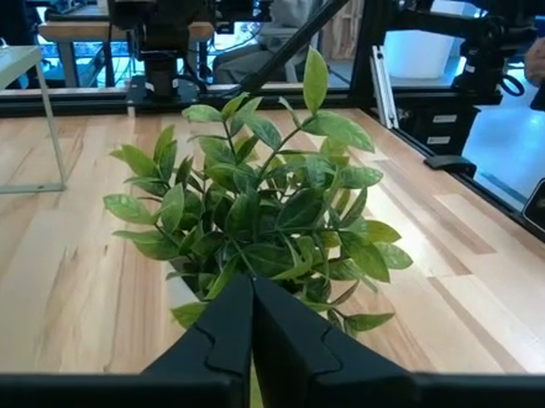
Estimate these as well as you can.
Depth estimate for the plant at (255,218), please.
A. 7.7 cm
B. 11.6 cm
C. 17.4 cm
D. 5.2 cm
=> C
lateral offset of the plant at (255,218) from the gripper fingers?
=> right: 0.7 cm
